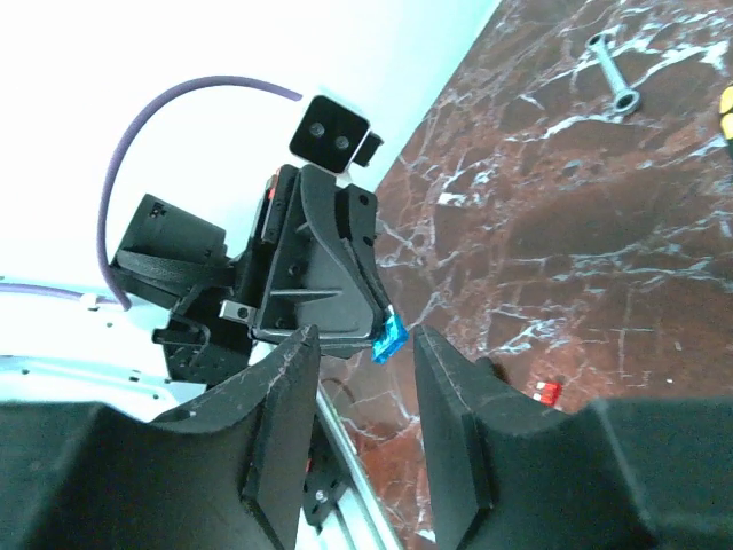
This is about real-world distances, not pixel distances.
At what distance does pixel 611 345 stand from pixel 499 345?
96mm

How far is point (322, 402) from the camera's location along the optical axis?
56.0 cm

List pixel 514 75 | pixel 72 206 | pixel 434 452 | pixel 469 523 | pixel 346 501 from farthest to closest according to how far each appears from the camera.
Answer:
1. pixel 72 206
2. pixel 514 75
3. pixel 346 501
4. pixel 434 452
5. pixel 469 523

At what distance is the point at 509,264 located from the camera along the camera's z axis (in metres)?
0.43

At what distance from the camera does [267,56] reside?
2.109ft

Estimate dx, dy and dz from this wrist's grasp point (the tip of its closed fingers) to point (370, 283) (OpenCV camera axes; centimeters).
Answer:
(0.6, -1.6, 5.6)

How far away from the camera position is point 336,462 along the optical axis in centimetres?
46.9

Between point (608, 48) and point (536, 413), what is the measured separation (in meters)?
0.52

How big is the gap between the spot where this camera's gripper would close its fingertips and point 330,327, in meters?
0.06

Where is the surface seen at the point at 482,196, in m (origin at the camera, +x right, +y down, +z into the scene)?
(0.128, -0.093, 0.510)

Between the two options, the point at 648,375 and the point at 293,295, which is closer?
the point at 293,295

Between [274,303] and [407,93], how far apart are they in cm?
60.6

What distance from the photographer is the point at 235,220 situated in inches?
28.82

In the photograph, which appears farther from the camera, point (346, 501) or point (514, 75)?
point (514, 75)

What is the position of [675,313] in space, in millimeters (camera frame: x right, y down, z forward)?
(201, 23, 293)

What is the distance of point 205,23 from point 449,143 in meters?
0.37

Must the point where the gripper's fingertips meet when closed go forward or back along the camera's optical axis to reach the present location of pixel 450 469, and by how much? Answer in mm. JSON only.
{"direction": "back", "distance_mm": 72}

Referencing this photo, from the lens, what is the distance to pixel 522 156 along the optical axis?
19.18 inches

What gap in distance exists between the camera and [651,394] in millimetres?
282

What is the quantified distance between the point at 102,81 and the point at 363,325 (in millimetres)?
599

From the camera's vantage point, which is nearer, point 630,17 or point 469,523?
point 469,523

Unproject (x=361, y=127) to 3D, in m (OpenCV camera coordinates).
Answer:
(-0.005, -0.094, 0.278)

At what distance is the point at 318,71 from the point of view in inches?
26.63

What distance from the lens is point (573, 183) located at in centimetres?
41.3

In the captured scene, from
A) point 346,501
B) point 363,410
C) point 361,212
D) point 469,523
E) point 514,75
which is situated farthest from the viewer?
point 514,75

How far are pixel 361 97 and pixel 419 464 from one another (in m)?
0.56

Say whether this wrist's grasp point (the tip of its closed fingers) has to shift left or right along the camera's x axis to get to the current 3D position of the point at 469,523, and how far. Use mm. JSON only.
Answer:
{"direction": "right", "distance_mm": 21}
